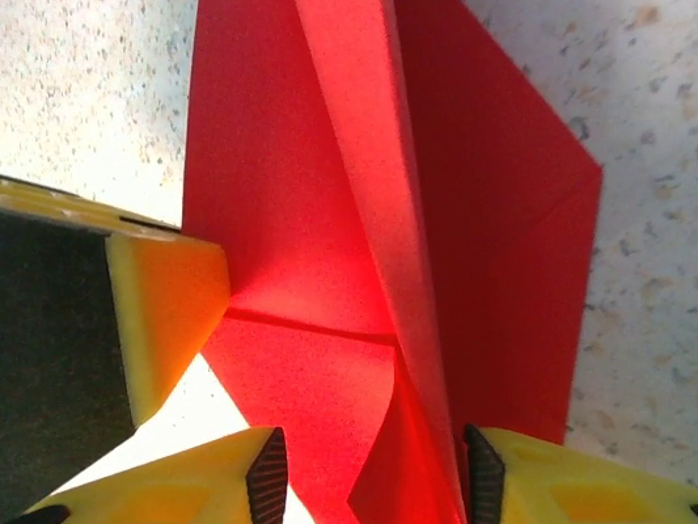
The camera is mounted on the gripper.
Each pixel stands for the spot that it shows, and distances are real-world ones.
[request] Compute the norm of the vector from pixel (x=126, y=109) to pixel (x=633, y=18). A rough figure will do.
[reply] 18 cm
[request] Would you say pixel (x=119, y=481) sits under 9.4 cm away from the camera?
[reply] yes
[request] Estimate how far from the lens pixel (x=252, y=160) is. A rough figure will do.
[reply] 13 cm
